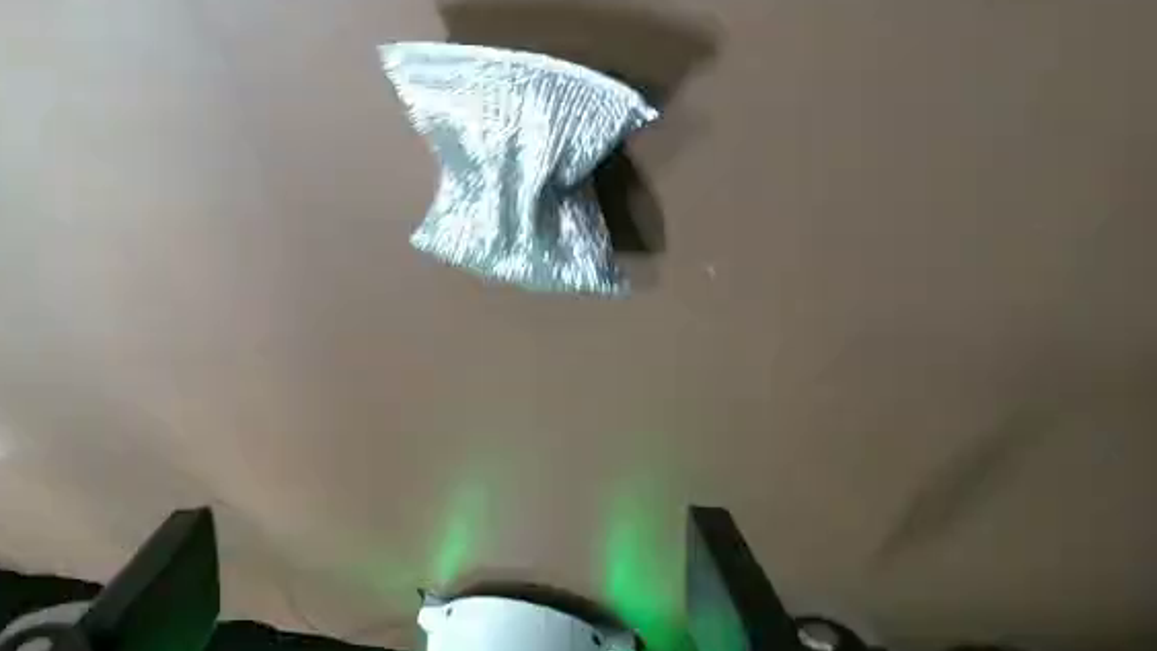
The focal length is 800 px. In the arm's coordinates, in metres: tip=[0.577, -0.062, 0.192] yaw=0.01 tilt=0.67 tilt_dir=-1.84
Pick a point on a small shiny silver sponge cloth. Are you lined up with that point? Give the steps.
Small shiny silver sponge cloth: pixel (520, 126)
Going straight down, the gripper lands at: (580, 67)
Offset right in the picture ≈ -0.021 m
Offset up in the picture ≈ -0.029 m
Picture right, in the arm's axes = (cos(yaw), sin(yaw)) = (cos(0.01), sin(0.01)) = (1.000, 0.010)
Picture up, in the arm's axes = (-sin(yaw), cos(yaw)) = (-0.010, 1.000)
Move = offset right × picture right + offset up × picture up = -0.021 × (1.000, 0.010) + (-0.029) × (-0.010, 1.000) = (-0.021, -0.029) m
New position = tip + move = (0.577, -0.062) + (-0.021, -0.029) = (0.556, -0.091) m
Distance to move = √((-0.021)² + (-0.029)²) = 0.036 m
Lined up (within 0.02 m)? 0.036 ≥ 0.02, so no
